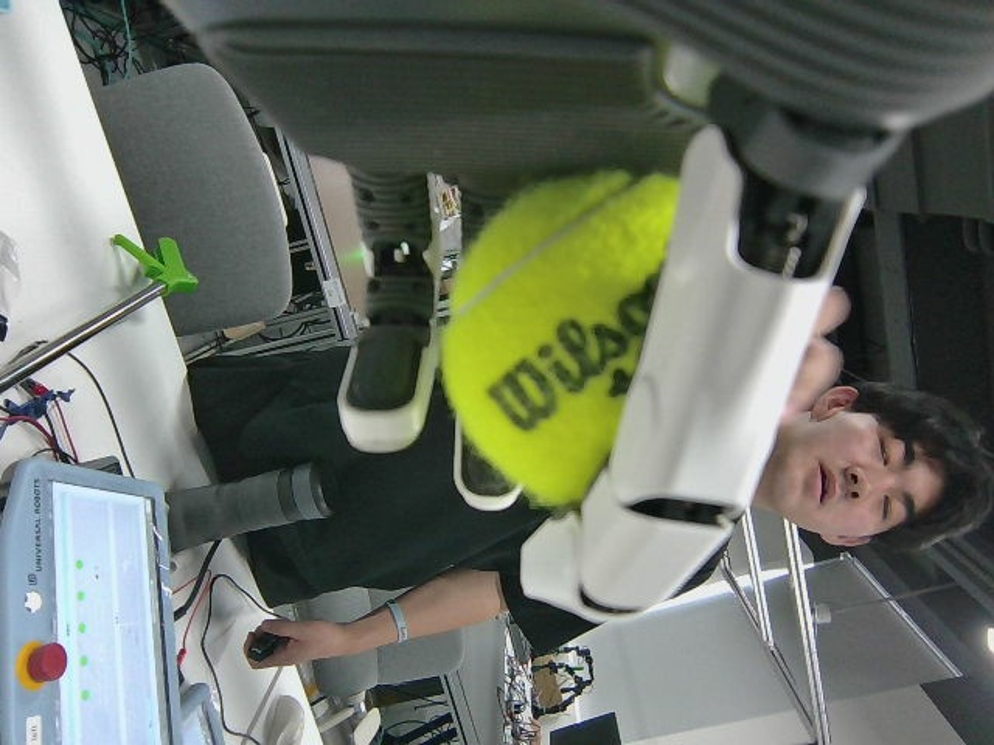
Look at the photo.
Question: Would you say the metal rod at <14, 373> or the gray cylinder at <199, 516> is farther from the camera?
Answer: the gray cylinder

